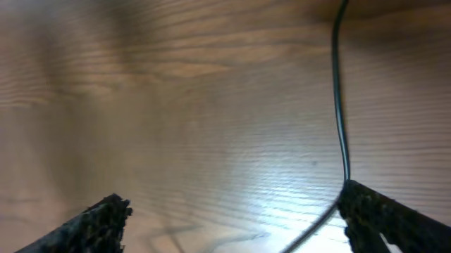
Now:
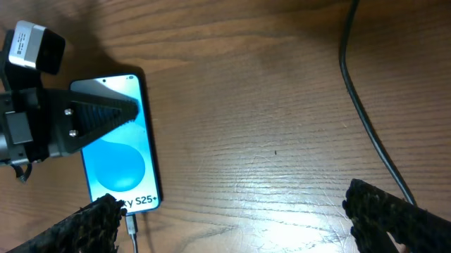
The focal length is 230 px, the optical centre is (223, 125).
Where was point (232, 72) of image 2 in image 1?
[274, 80]
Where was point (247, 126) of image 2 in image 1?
[286, 135]
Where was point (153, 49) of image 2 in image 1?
[195, 54]
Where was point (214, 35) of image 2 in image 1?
[257, 42]
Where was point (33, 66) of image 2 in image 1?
moved
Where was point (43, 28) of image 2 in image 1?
moved
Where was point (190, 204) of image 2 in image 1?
[222, 208]
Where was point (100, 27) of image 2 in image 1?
[145, 31]
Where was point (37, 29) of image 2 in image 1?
moved
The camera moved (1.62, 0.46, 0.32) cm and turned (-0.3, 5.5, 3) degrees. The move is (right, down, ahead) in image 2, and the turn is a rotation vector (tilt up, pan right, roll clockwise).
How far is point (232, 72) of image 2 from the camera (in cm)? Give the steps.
Match in image 1: (274, 80)
Lens distortion: small
Corrected for the turn = (274, 80) rotated by (0.3, -5.5, -3) degrees = (249, 77)
Shift in x = 249 - 232 = 17 px
Pixels from centre = 249 - 223 = 26 px
Depth = (focal length * move right - pixels from centre * move ahead) / shift = (230 * 1.62 - 26 * 0.32) / 17 = (372.6 - 8.32) / 17 = 364.28 / 17 = 21.4 cm
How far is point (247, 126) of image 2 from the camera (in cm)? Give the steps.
Match in image 1: (286, 135)
Lens distortion: small
Corrected for the turn = (286, 135) rotated by (0.3, -5.5, -3) degrees = (263, 131)
Shift in x = 263 - 247 = 16 px
Pixels from centre = 263 - 223 = 40 px
Depth = (focal length * move right - pixels from centre * move ahead) / shift = (230 * 1.62 - 40 * 0.32) / 16 = (372.6 - 12.8) / 16 = 359.8 / 16 = 22.5 cm
